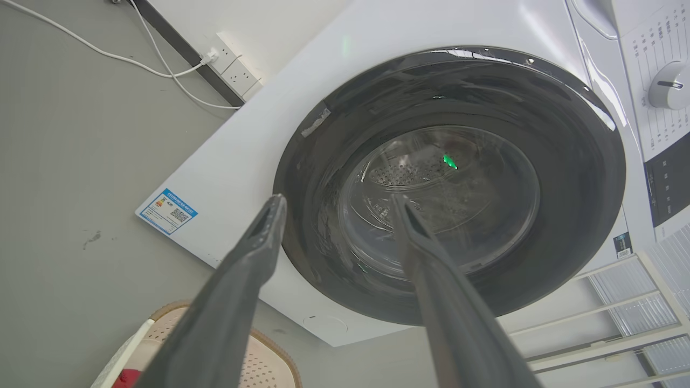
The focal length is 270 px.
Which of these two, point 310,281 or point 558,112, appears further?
point 310,281

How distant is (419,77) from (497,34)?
0.091m

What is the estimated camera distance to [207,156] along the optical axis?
0.416m

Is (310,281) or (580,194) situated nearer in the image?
(580,194)

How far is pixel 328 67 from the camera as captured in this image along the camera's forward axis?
0.314 m

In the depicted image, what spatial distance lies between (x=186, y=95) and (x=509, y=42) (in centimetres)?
86.7

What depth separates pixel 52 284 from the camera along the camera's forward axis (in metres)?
0.381

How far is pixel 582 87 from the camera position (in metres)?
0.276

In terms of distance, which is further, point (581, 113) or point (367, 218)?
point (367, 218)

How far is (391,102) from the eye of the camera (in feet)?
1.010

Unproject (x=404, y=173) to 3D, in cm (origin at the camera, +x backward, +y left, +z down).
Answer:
(-42.2, -9.7, -2.0)

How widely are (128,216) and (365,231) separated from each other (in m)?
0.472

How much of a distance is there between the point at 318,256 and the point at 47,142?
1.807 feet

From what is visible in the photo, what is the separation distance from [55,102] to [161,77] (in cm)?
30.5

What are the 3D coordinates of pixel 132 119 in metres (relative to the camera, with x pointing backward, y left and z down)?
(-0.629, 0.513, -0.163)

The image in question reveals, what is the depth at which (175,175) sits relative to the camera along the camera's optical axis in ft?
1.488

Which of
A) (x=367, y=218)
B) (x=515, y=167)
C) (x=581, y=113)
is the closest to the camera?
(x=581, y=113)

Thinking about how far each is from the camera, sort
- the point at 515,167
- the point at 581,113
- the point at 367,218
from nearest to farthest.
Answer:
the point at 581,113
the point at 515,167
the point at 367,218

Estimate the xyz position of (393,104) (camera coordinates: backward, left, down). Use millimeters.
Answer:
(-309, -59, -95)

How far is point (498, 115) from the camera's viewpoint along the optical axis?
12.04 inches

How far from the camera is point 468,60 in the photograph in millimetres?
270

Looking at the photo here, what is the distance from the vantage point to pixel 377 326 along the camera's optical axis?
63.1 centimetres

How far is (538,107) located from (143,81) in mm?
897
